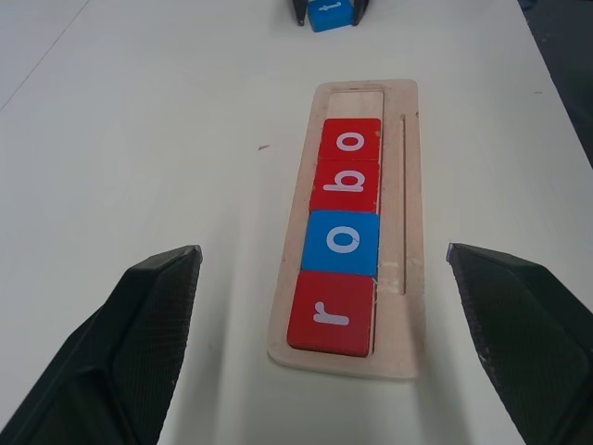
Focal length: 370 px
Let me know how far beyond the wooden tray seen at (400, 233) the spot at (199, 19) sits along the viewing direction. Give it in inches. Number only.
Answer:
6.1
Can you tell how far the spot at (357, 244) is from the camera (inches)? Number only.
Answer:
5.5
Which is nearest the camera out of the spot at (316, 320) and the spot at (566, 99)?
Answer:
spot at (316, 320)
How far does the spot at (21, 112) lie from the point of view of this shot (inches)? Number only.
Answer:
10.6
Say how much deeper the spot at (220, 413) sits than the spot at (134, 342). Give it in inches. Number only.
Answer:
2.3
